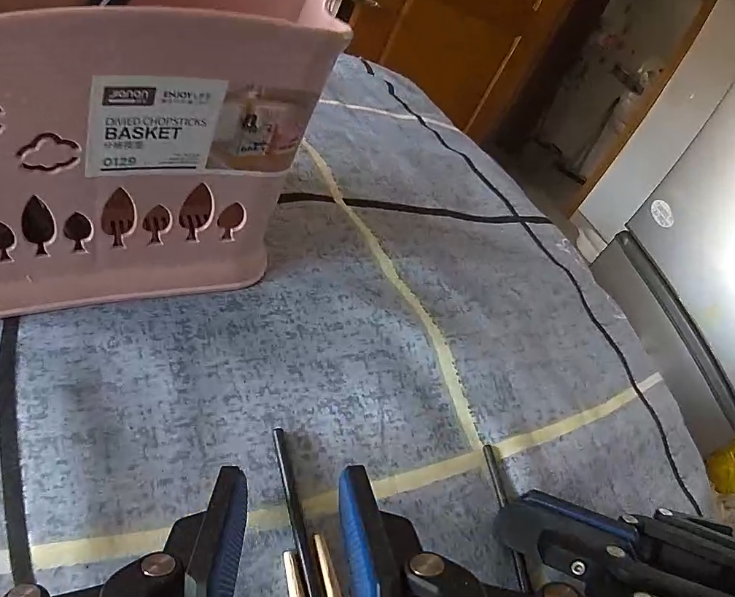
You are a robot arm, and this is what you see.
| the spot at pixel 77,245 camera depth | 0.13 meters |
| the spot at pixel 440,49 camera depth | 1.37 meters |
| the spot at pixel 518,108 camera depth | 2.80 meters |
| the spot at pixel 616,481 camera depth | 0.20 meters |
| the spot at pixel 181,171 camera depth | 0.13 meters |
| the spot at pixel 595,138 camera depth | 3.43 meters |
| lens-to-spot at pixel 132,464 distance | 0.11 meters |
